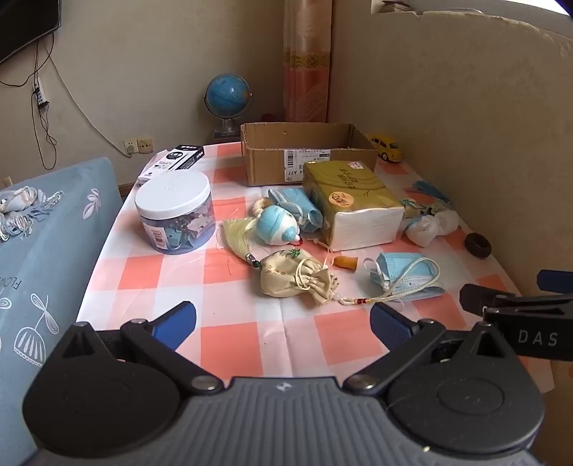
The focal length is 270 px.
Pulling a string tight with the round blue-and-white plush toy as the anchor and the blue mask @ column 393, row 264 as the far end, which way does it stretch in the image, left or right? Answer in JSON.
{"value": "right"}
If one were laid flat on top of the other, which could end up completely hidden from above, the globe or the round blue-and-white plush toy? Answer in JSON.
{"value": "the round blue-and-white plush toy"}
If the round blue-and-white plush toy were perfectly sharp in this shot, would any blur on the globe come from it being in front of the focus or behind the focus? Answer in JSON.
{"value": "behind the focus"}
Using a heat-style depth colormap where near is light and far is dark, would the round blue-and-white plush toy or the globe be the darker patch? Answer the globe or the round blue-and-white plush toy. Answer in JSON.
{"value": "the globe"}
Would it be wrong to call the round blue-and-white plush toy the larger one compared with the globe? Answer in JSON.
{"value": "yes"}
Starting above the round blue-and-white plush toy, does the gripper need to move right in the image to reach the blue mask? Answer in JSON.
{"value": "yes"}
